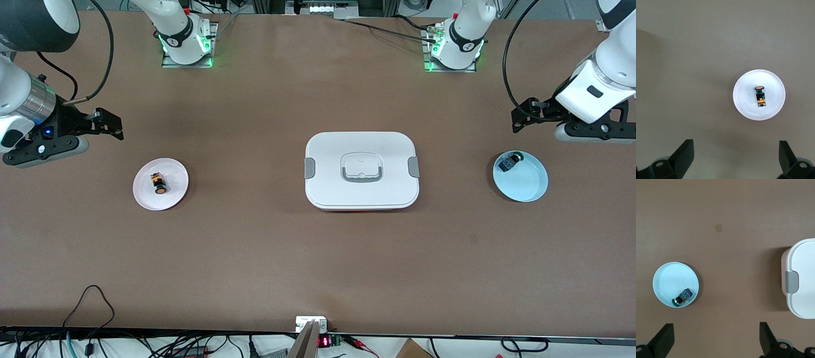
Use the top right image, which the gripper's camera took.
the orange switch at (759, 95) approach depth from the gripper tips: 335 millimeters.
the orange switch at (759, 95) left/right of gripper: Right.
